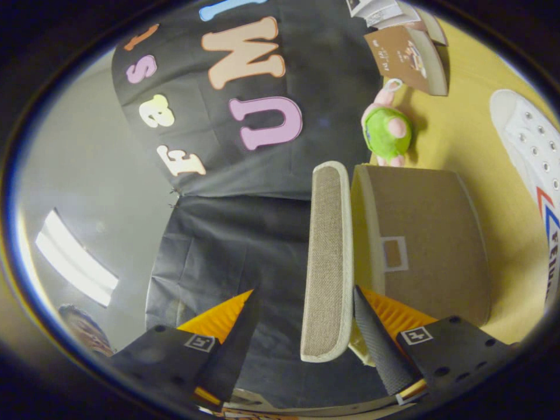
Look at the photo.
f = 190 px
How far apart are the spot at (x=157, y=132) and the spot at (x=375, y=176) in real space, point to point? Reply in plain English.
They're about 1.262 m apart.
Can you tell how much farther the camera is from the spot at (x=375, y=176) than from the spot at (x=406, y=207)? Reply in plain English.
My estimate is 0.034 m.
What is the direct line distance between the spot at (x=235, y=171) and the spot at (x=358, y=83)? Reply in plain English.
Looks like 0.850 m.
